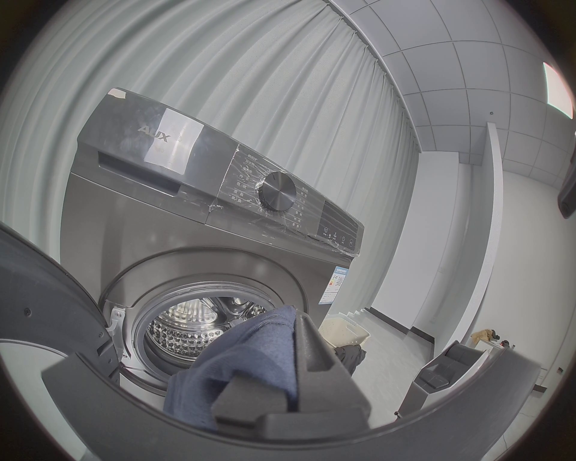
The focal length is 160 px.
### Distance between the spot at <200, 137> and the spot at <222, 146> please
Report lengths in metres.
distance from the spot at <200, 137> to the spot at <222, 146> is roughly 0.031 m

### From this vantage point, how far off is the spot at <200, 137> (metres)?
From the lens, the spot at <200, 137> is about 0.168 m away.

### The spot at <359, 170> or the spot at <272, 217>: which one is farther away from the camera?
Ranking the spot at <359, 170> and the spot at <272, 217> by depth, the farther comes out as the spot at <359, 170>.

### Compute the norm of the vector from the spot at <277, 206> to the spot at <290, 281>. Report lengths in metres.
In the real scene, the spot at <277, 206> and the spot at <290, 281> are separated by 0.167 m, point to point.

